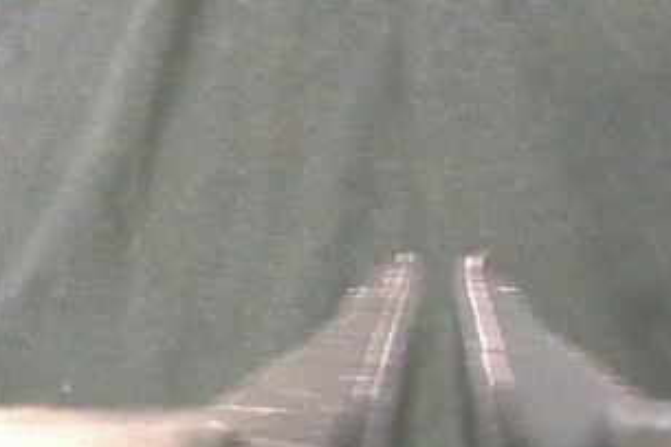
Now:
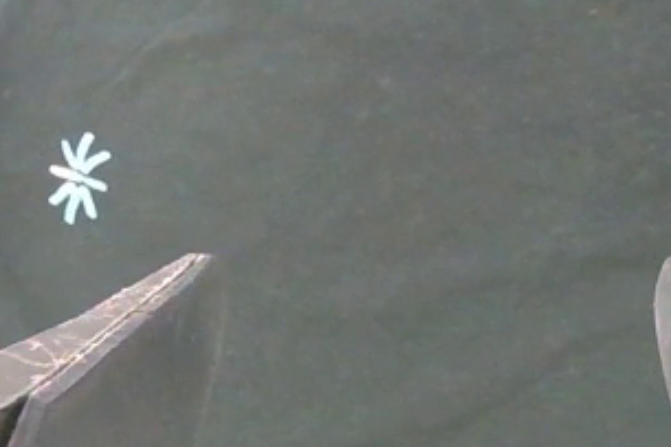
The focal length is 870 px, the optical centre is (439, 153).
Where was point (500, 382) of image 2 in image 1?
hidden
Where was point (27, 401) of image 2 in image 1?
on the gripper
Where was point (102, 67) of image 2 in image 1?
out of view
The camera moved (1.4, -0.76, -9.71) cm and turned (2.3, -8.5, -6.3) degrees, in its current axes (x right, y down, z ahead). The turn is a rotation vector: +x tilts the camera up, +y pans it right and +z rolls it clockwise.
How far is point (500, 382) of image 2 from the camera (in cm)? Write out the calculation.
Same point in image 1: hidden, so can't triangulate
Depth ≈ 33.7 cm
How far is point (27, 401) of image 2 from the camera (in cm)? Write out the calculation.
Same point in image 1: it moves with the camera, so can't triangulate
Depth ≈ 8.4 cm
